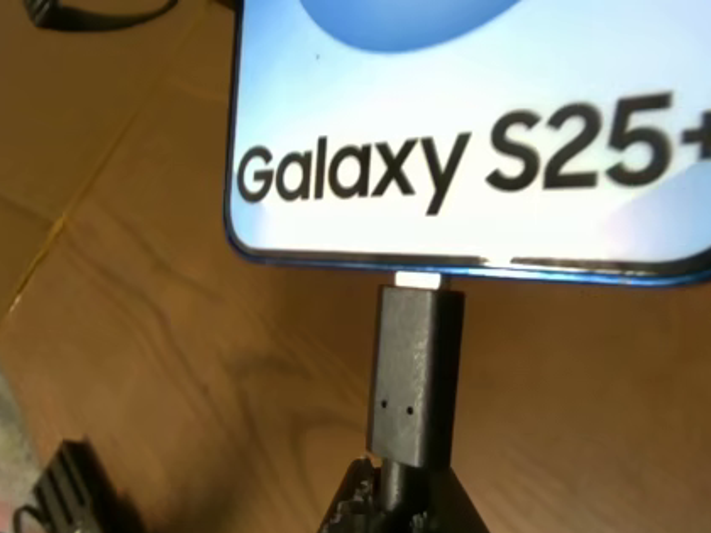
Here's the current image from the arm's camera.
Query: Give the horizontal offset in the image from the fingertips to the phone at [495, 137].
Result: Right by 1.4 cm.
